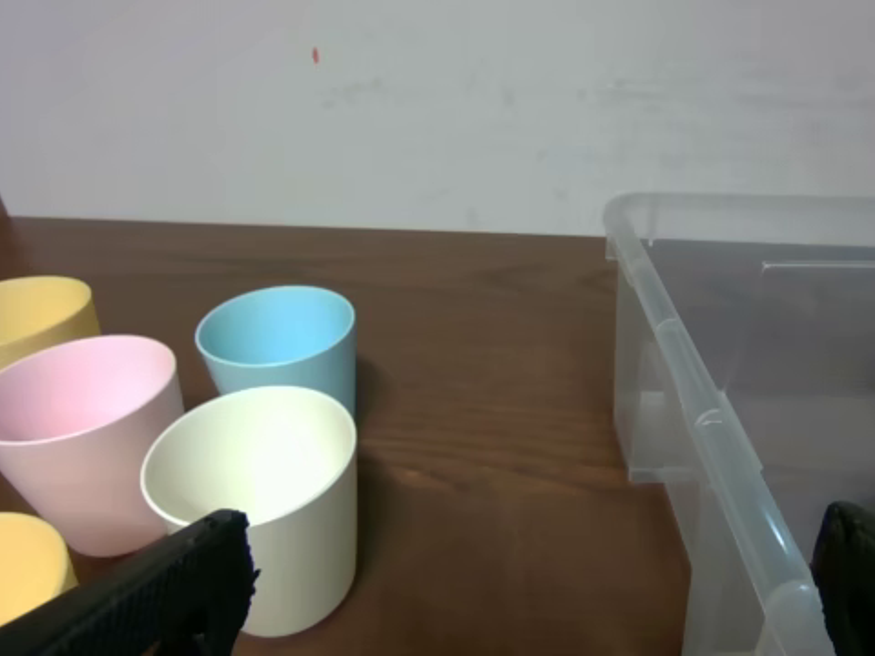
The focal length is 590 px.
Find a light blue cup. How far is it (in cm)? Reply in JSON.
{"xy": [276, 336], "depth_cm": 33.8}
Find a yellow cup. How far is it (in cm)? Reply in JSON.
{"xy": [20, 316], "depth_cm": 32.7}
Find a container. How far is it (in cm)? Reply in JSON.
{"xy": [799, 299], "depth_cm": 35.5}
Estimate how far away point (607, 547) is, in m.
0.29
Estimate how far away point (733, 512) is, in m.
0.15
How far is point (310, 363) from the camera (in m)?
0.28
